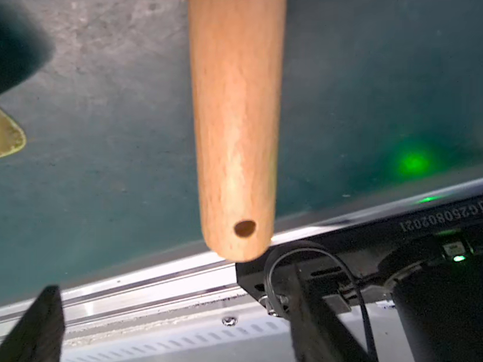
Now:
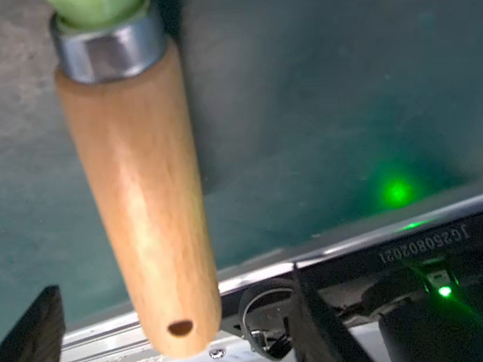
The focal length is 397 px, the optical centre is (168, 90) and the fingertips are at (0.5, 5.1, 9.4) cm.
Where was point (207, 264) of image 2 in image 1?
[274, 174]
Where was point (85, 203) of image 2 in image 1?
[154, 131]
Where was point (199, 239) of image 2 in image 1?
[274, 147]
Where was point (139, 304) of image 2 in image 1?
[213, 203]
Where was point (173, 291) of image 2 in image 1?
[248, 188]
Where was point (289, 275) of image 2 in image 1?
[314, 238]
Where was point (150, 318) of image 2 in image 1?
[220, 216]
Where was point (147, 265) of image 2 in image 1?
[232, 158]
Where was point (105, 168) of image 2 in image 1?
[219, 60]
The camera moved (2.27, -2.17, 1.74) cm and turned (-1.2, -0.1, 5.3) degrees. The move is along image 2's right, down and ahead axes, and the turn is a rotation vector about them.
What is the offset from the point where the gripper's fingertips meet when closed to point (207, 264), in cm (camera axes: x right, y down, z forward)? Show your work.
Same point in image 1: (274, 174)
Lens distortion: small
Corrected for the turn = (274, 174) rotated by (1.2, 0.1, -5.3) degrees = (281, 155)
Disparity in y = 155 - 264 = -109 px
Pixels from centre = 155 - 90 = 65 px
Depth = (focal length × move down - pixels from centre × move ahead) / disparity = (397 × (-2.17) - 65 × 1.74) / (-109) = (-861.49 - 113.1) / (-109) = -974.59 / (-109) = 8.9 cm
Right of the camera ≈ 0.9 cm
Down from the camera ≈ 3.6 cm
Offset = (right, down, depth) - fingertips = (0.9, 3.6, 8.9) - (0.5, 5.1, 9.4) = (0.4, -1.5, -0.5) cm
Would closing now pinch that exact spot? maybe
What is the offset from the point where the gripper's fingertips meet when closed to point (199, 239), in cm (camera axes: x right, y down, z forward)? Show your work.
Same point in image 1: (274, 147)
Lens distortion: small
Corrected for the turn = (274, 147) rotated by (1.2, 0.1, -5.3) degrees = (279, 129)
Disparity in y = 129 - 239 = -110 px
Pixels from centre = 129 - 90 = 39 px
Depth = (focal length × move down - pixels from centre × move ahead) / disparity = (397 × (-2.17) - 39 × 1.74) / (-110) = (-861.49 - 67.86) / (-110) = -929.35 / (-110) = 8.4 cm
Right of the camera ≈ 0.7 cm
Down from the camera ≈ 3.0 cm
Offset = (right, down, depth) - fingertips = (0.7, 3.0, 8.4) - (0.5, 5.1, 9.4) = (0.2, -2.1, -1.0) cm
Would closing now pinch that exact spot? no
